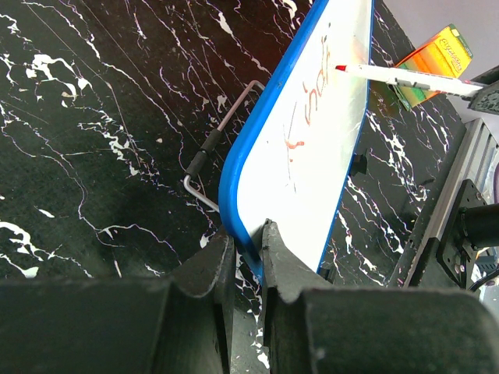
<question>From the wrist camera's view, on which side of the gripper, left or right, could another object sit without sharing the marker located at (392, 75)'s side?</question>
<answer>Left</answer>
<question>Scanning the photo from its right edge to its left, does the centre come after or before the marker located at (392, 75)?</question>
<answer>After</answer>
